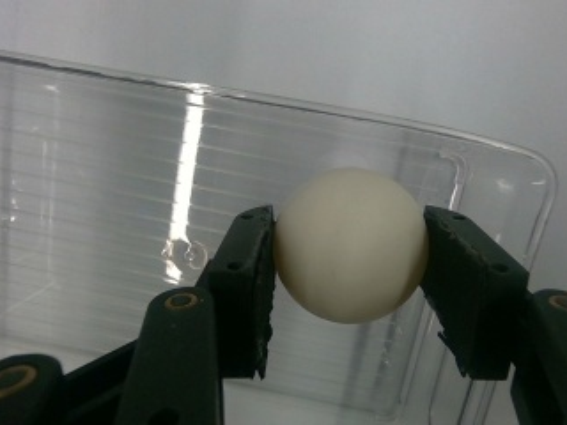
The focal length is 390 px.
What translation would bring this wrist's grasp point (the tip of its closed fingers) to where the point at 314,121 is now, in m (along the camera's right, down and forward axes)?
(-0.003, -0.053, 0.078)

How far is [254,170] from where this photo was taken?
0.20 m

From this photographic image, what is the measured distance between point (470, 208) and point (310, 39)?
116mm

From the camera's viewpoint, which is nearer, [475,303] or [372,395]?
[475,303]

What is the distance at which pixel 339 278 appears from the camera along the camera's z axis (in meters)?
0.08

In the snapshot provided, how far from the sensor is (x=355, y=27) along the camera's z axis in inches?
7.02

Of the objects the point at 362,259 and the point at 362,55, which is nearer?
the point at 362,259

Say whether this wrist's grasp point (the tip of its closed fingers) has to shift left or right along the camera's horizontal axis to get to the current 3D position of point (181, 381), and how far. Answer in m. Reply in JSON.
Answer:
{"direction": "left", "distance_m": 0.032}

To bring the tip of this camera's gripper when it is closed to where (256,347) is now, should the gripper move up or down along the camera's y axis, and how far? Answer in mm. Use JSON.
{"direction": "down", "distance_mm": 18}

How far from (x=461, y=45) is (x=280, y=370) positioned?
7.85 inches

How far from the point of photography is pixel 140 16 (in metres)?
0.19

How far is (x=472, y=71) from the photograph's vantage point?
0.575ft

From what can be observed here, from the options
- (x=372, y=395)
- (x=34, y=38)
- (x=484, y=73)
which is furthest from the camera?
(x=372, y=395)

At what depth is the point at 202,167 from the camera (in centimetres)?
20.3

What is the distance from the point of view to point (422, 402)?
0.22m

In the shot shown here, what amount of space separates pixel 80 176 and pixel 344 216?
0.591ft

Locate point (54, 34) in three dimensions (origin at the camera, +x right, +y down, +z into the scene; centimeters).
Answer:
(-11.3, -8.9, 20.0)

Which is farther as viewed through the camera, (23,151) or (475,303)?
(23,151)

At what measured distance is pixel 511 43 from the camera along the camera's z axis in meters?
0.17

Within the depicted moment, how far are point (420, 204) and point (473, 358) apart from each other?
0.14 metres

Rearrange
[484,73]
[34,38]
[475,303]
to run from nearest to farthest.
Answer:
[475,303]
[484,73]
[34,38]

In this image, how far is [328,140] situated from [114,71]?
0.371ft

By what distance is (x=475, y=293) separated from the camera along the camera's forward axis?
6.4 centimetres

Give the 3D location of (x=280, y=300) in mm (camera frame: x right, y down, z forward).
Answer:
(-1, 49, 216)

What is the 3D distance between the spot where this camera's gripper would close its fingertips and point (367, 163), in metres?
0.09

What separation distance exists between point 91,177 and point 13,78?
0.06m

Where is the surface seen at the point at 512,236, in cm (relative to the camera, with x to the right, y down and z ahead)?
(12.0, 1.3, 19.1)
